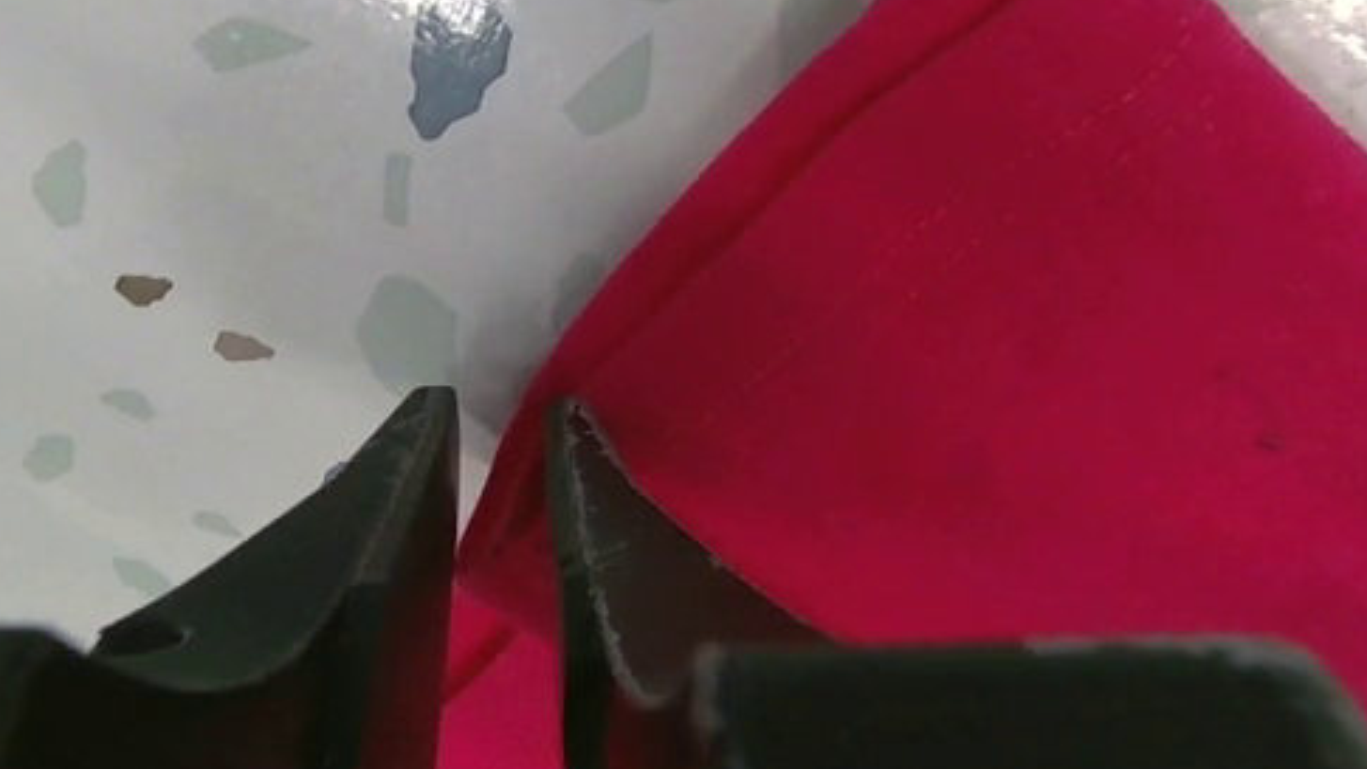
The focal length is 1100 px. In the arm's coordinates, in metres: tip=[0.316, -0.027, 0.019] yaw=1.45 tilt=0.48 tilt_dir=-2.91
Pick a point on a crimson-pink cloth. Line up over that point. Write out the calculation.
Crimson-pink cloth: pixel (1038, 330)
Where the gripper would land: (510, 386)
Gap right in the picture ≈ 0.069 m
Gap up in the picture ≈ 0.015 m
Picture right, in the arm's axes = (cos(yaw), sin(yaw)) = (cos(1.45), sin(1.45)) = (0.121, 0.993)
Picture up, in the arm's axes = (-sin(yaw), cos(yaw)) = (-0.993, 0.121)
Move = gap right × picture right + gap up × picture up = 0.069 × (0.121, 0.993) + 0.015 × (-0.993, 0.121) = (-0.007, 0.070) m
Target = tip + move = (0.316, -0.027) + (-0.007, 0.070) = (0.309, 0.043) m
Length of the move = √((-0.007)² + 0.070²) = 0.070 m
Already lined up (within 0.02 m)? 0.070 ≥ 0.02, so no
